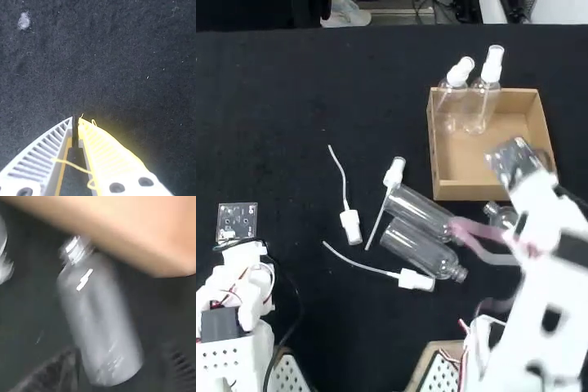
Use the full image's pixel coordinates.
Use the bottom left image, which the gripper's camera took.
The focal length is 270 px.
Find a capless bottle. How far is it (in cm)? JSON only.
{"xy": [98, 325], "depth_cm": 21.7}
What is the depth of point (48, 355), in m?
0.22
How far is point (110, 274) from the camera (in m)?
0.22
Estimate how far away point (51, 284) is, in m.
0.21
